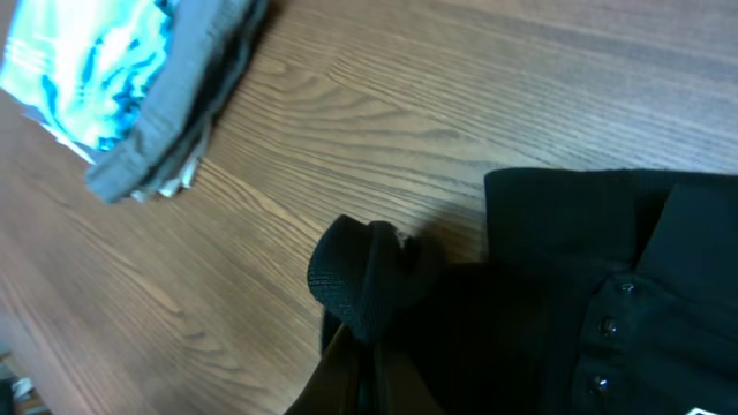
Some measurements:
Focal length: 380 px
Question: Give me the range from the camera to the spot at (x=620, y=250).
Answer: 214 millimetres.

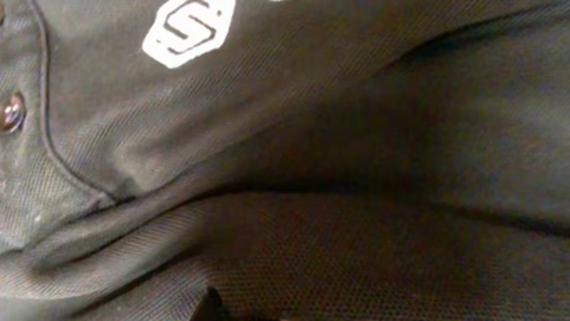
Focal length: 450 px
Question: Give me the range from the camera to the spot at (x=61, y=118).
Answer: 114 millimetres.

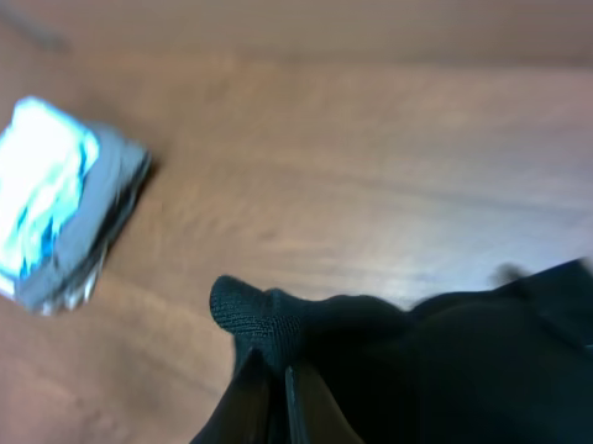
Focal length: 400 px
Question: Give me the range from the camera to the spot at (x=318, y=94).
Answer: 525 millimetres.

